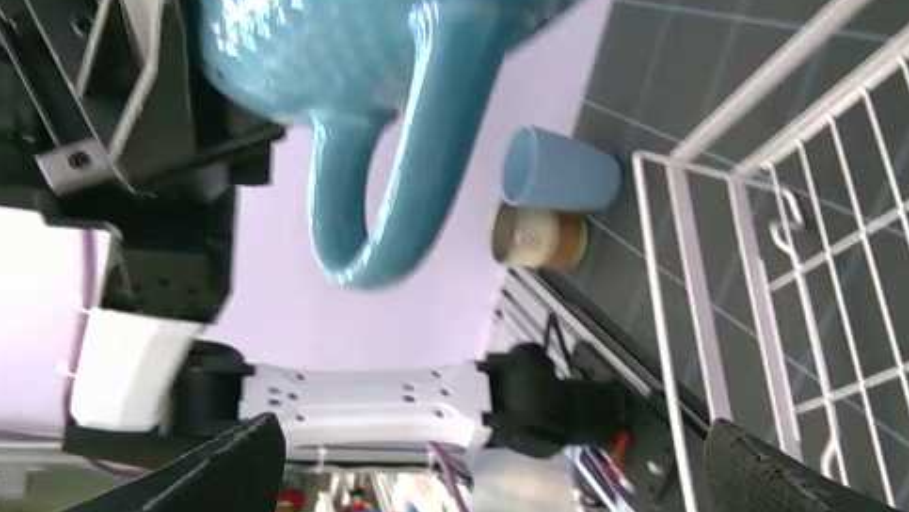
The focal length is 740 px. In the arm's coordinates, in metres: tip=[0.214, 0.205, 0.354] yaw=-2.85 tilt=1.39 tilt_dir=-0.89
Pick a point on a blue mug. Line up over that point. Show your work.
Blue mug: pixel (350, 4)
Spot straight below the gripper: right of the image
Error right in the image: about 0.033 m (as if seen from straight overhead; perspective puts the point's pixel left of the landing spot)
Error up in the image: about 0.061 m
Image right, in the arm's axes = (cos(yaw), sin(yaw)) = (cos(-2.85), sin(-2.85)) = (-0.958, -0.287)
Image up, in the arm's axes = (-sin(yaw), cos(yaw)) = (0.287, -0.958)
Move = error right * image right + error up * image up = 0.033 * (-0.958, -0.287) + 0.061 * (0.287, -0.958) = (-0.014, -0.068) m
Target = tip + move = (0.214, 0.205) + (-0.014, -0.068) = (0.200, 0.137) m
Distance to move = sqrt((-0.014)^2 + (-0.068)^2) = 0.069 m
Lined up already (within 0.02 m)? 0.069 >= 0.02, so no
